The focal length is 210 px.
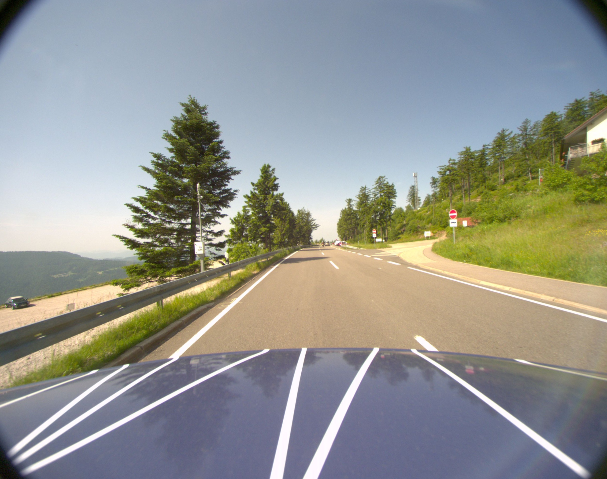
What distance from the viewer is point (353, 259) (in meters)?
17.5

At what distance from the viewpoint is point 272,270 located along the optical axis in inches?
487

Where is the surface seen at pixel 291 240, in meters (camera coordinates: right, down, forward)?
(-3.84, -0.44, 61.27)

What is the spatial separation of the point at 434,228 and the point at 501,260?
59.3 m

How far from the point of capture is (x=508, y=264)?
8566 millimetres

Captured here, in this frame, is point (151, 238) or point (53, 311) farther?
point (53, 311)

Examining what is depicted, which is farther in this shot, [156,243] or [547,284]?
[156,243]

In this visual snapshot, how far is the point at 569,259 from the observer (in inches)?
273

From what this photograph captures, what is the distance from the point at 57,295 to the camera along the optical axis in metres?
38.1

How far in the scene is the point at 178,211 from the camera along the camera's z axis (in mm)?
14121

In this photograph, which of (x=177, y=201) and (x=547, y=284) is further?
(x=177, y=201)

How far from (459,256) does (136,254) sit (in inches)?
750

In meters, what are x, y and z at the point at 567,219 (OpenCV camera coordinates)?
(16.17, -1.38, 13.10)

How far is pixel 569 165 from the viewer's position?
2381 cm

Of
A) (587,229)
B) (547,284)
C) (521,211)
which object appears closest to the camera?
(547,284)

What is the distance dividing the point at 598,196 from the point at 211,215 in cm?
2634

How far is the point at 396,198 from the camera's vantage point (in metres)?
75.9

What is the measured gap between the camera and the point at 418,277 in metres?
8.83

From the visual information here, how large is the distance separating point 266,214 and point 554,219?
98.1 feet

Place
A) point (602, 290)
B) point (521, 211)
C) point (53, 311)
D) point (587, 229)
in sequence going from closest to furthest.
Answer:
1. point (602, 290)
2. point (587, 229)
3. point (521, 211)
4. point (53, 311)

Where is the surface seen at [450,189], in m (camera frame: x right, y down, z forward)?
(42.51, -15.31, 62.17)

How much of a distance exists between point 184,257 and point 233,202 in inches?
205

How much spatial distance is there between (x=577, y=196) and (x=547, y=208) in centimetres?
240
